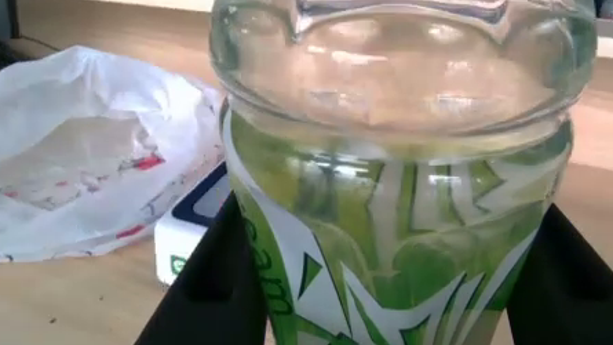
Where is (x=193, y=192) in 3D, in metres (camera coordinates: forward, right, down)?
(0.389, -0.094, 0.017)

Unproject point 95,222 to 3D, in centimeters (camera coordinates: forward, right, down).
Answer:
(41.5, -18.4, 4.5)

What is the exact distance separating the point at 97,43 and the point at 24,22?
0.16m

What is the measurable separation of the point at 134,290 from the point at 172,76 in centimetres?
31.8

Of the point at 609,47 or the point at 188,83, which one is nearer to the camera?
the point at 609,47

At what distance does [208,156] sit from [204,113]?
75 millimetres

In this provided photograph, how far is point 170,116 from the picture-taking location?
0.60 m

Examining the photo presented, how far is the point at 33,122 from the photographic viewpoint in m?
0.58

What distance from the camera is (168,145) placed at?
0.58 m

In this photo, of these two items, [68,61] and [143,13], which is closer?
[68,61]

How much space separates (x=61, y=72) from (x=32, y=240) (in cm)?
26.8

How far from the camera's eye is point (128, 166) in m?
0.57

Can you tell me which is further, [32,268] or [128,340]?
[32,268]

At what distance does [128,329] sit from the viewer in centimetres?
34.6

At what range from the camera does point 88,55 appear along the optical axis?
585mm

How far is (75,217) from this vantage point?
16.26 inches

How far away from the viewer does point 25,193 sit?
20.27 inches

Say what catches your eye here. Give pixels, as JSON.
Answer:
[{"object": "bottle", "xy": [401, 210]}]
